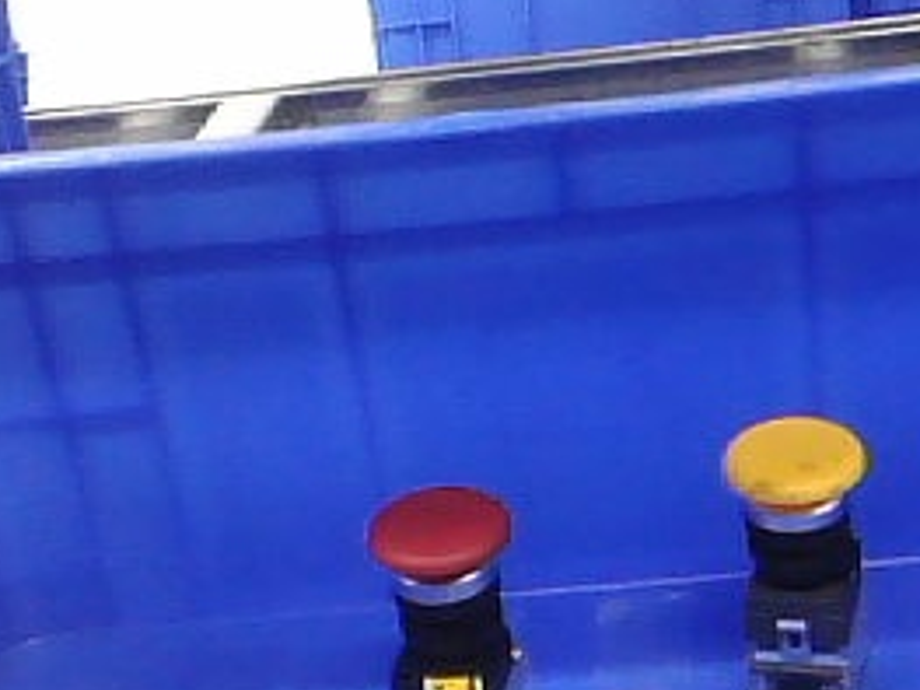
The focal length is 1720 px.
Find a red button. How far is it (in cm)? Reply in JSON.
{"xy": [442, 541], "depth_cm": 45.8}
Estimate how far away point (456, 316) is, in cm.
51.9
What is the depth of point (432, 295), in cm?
51.7
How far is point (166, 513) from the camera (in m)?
0.549
